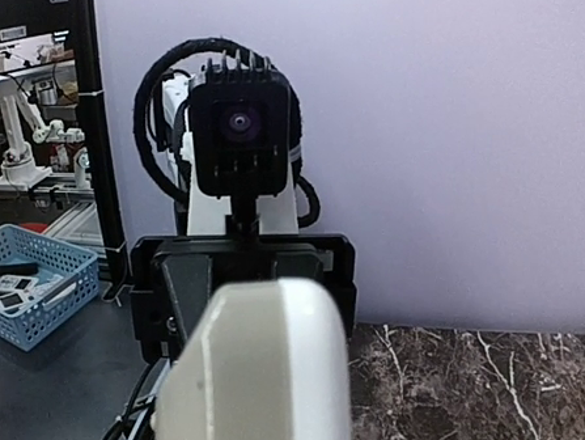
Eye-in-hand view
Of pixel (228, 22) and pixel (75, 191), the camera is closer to pixel (228, 22).
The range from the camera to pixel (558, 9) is 52.5 cm.
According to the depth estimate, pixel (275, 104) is 15.6 cm from the camera.
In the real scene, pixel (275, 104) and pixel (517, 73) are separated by 56.2 cm, point to point.
